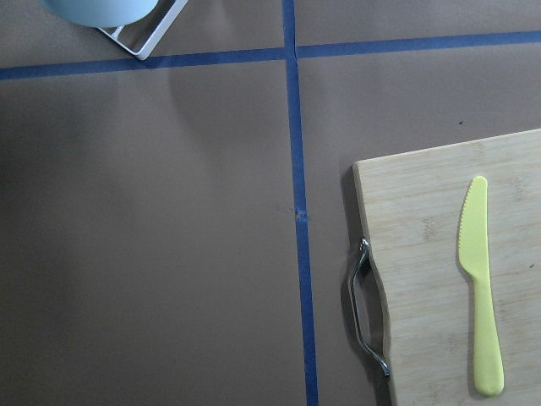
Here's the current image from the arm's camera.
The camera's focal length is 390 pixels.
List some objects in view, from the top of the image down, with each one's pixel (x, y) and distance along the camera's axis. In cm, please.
1. white rack: [167, 17], 31.3 cm
2. wooden cutting board: [410, 204], 30.8 cm
3. yellow plastic knife: [472, 238], 30.6 cm

